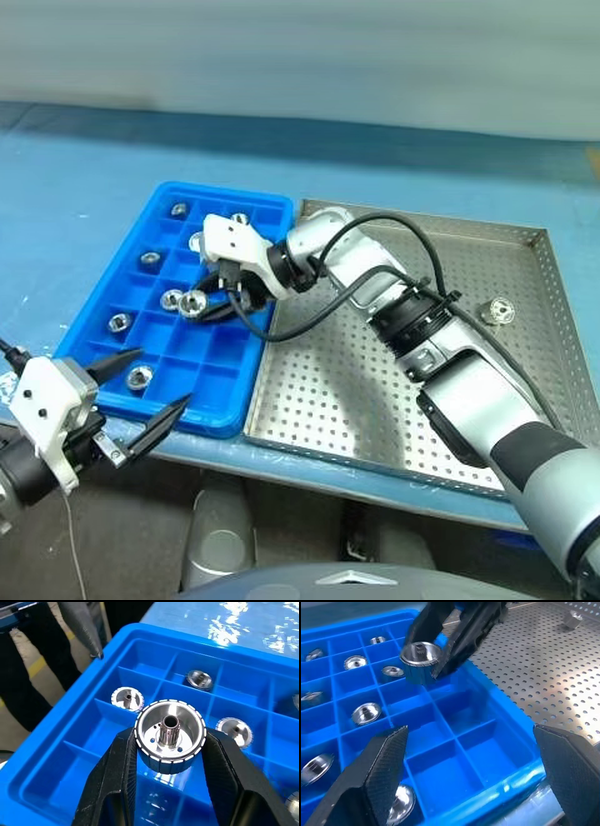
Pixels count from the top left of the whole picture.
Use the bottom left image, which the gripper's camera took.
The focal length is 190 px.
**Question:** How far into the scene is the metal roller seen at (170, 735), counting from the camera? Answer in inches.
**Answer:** about 3.4 in

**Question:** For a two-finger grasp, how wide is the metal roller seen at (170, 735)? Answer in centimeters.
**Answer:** about 3.3 cm

